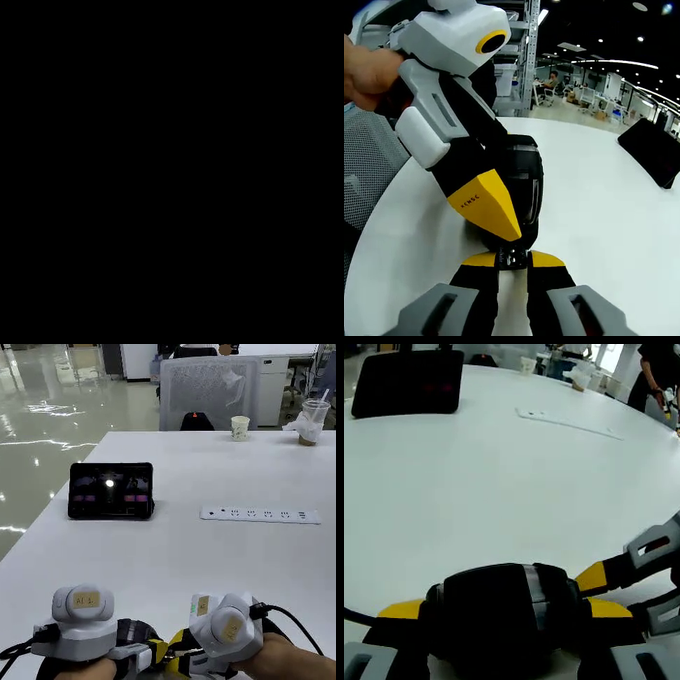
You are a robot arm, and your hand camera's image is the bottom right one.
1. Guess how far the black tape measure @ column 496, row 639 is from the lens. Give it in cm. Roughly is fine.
It's 7 cm away.
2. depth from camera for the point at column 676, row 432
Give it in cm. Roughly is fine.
Looks like 112 cm.
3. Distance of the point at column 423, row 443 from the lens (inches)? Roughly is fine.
Its depth is about 11 in.
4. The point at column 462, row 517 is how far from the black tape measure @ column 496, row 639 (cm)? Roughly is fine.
I get 16 cm.
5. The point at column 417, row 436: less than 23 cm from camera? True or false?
False.
